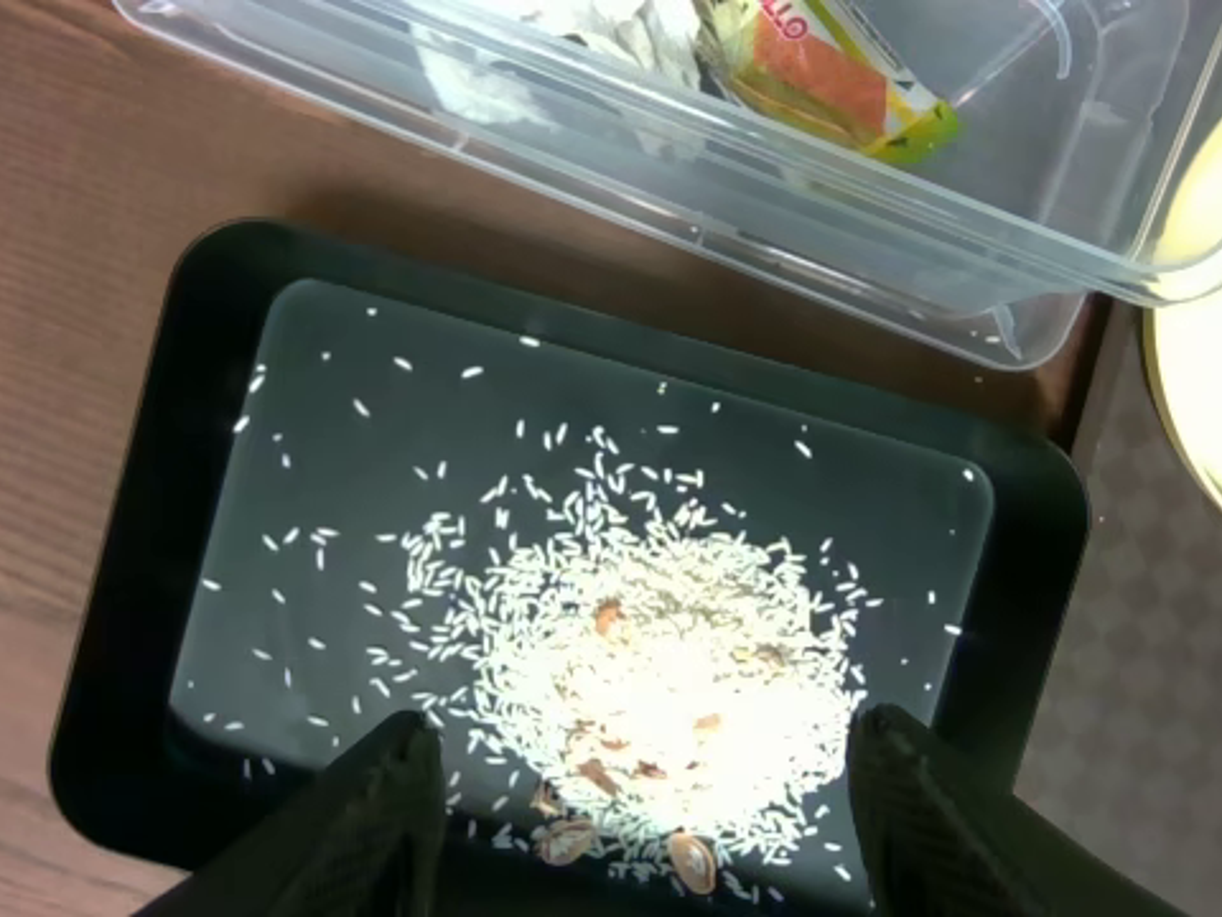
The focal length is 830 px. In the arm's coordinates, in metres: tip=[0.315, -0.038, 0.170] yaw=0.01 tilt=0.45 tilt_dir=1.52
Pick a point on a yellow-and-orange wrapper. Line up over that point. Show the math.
Yellow-and-orange wrapper: at (798, 59)
Spot straight below the gripper: (617, 559)
Offset right in the picture ≈ 0.054 m
Offset up in the picture ≈ 0.155 m
Picture right, in the arm's axes = (cos(yaw), sin(yaw)) = (cos(0.01), sin(0.01)) = (1.000, 0.010)
Picture up, in the arm's axes = (-sin(yaw), cos(yaw)) = (-0.010, 1.000)
Move = offset right × picture right + offset up × picture up = 0.054 × (1.000, 0.010) + 0.155 × (-0.010, 1.000) = (0.052, 0.156) m
Goal = tip + move = (0.315, -0.038) + (0.052, 0.156) = (0.367, 0.118) m
Length of the move = √(0.052² + 0.156²) = 0.164 m
Lined up before the move (within 0.02 m)? 0.164 ≥ 0.02, so no
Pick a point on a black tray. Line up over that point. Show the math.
Black tray: at (159, 798)
Spot straight below the gripper: (617, 559)
Offset right in the picture ≈ -0.147 m
Offset up in the picture ≈ -0.078 m
Picture right, in the arm's axes = (cos(yaw), sin(yaw)) = (cos(0.01), sin(0.01)) = (1.000, 0.010)
Picture up, in the arm's axes = (-sin(yaw), cos(yaw)) = (-0.010, 1.000)
Move = offset right × picture right + offset up × picture up = -0.147 × (1.000, 0.010) + (-0.078) × (-0.010, 1.000) = (-0.146, -0.079) m
Goal = tip + move = (0.315, -0.038) + (-0.146, -0.079) = (0.169, -0.117) m
Length of the move = √((-0.146)² + (-0.079)²) = 0.166 m
Lined up before the move (within 0.02 m)? 0.166 ≥ 0.02, so no
